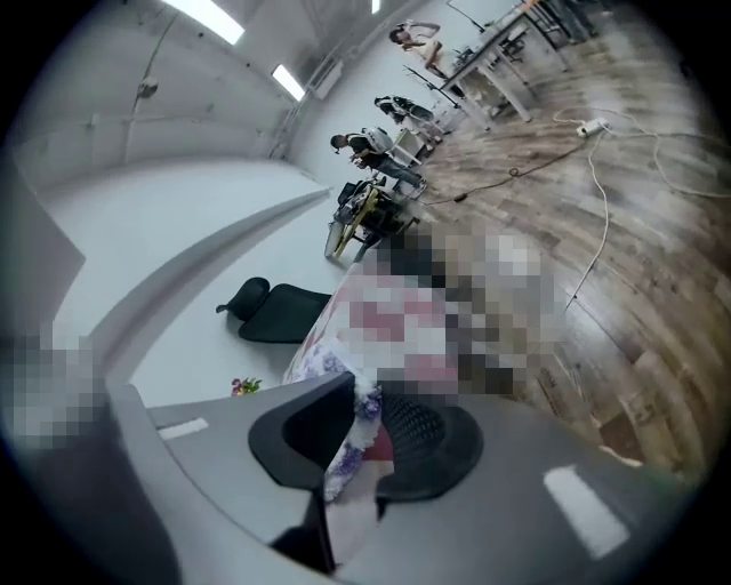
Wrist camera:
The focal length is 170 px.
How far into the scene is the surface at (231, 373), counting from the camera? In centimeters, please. The camera is 55.7 cm from the surface at (231, 373).
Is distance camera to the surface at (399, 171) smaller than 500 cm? Yep
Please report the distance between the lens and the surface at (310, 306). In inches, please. It's roughly 34.2 in from the lens.
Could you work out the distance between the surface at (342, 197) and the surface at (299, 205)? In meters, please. I'd say 0.669 m.
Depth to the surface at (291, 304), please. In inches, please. Roughly 33.4 in from the viewpoint.
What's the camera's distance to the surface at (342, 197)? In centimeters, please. Roughly 218.8 cm from the viewpoint.
